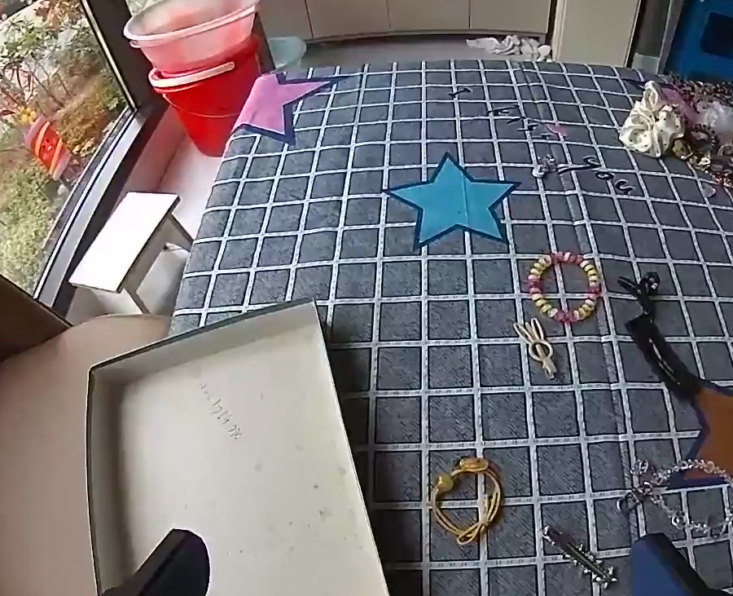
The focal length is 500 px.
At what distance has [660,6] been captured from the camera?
1306 millimetres

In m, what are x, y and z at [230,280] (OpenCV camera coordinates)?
(-0.128, -0.020, 0.464)

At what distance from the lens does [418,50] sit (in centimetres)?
171.2

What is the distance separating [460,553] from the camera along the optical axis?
0.990ft

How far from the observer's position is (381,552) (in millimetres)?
309

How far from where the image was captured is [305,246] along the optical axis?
475 mm

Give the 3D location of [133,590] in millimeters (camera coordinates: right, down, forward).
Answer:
(-46, 53, 77)

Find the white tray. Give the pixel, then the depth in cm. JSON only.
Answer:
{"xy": [246, 485], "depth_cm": 34.4}

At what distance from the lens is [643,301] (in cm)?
38.7

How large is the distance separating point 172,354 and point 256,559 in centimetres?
18.6

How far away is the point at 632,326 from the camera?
14.84 inches

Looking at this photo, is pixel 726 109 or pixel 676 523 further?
pixel 726 109

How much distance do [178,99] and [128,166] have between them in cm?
24.2

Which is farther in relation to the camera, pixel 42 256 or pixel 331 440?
pixel 42 256

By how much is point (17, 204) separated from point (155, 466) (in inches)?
39.65

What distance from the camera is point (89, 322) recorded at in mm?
633

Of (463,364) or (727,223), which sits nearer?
(463,364)

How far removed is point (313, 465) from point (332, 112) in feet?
1.43
